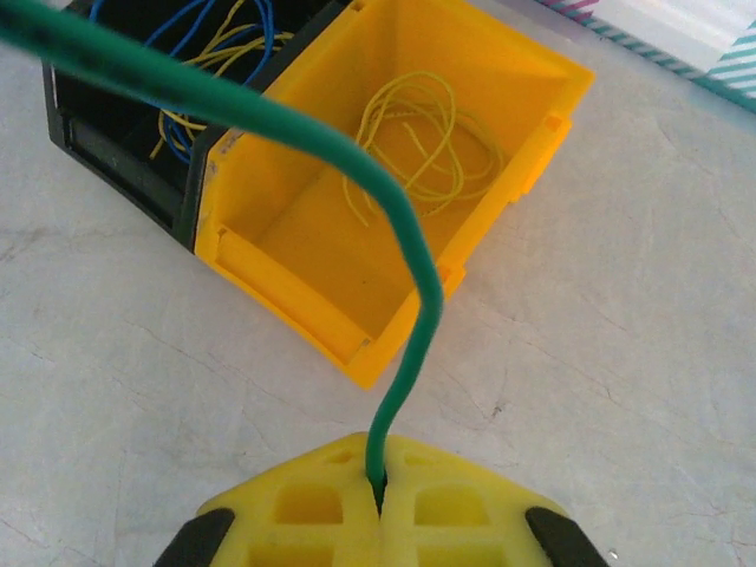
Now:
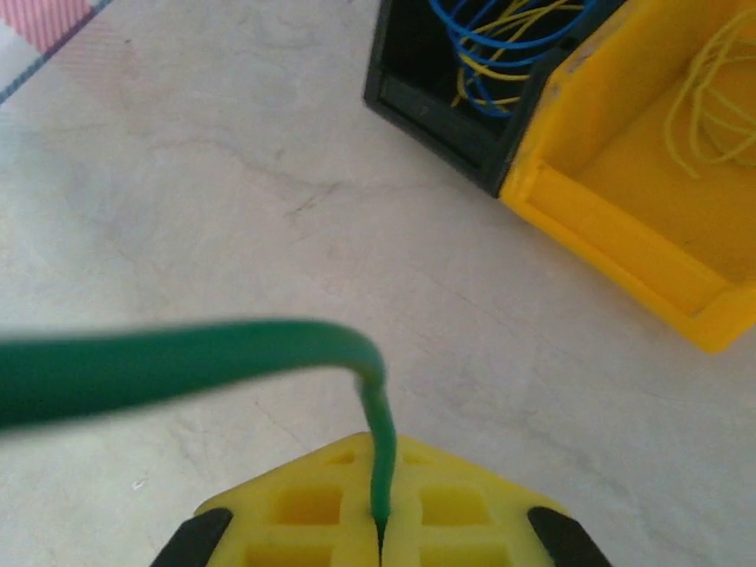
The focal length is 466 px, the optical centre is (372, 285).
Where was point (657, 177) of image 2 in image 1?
[341, 223]
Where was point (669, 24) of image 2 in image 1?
[322, 97]
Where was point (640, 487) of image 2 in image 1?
hidden
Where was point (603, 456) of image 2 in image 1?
hidden
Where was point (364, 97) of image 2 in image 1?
[51, 139]
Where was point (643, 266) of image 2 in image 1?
[310, 322]
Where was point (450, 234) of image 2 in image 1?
[164, 284]
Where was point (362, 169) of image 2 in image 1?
[68, 213]
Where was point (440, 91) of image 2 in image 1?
[145, 128]
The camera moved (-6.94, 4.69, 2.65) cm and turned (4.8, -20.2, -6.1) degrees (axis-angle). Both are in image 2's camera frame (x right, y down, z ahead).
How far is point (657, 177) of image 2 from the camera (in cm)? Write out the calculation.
In image 1: (341, 223)
Lens distortion: small
Without the rotation = (341, 223) rotated by (-4.8, 20.2, 6.1) degrees = (513, 267)
Disparity in x = 513 − 657 = -144 px
Pixels from centre = 513 − 372 = 141 px
Depth = (focal length × move right − pixels from centre × move ahead) / disparity = (466 × (-6.94) − 141 × 2.65) / (-144) = (-3234.04 − 373.65) / (-144) = -3607.69 / (-144) = 25.1 cm
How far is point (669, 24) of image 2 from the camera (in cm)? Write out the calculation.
In image 1: (322, 97)
Lens distortion: small
Without the rotation = (322, 97) rotated by (-4.8, 20.2, 6.1) degrees = (506, 141)
Disparity in x = 506 − 669 = -163 px
Pixels from centre = 506 − 372 = 134 px
Depth = (focal length × move right − pixels from centre × move ahead) / disparity = (466 × (-6.94) − 134 × 2.65) / (-163) = (-3234.04 − 355.1) / (-163) = -3589.14 / (-163) = 22.0 cm
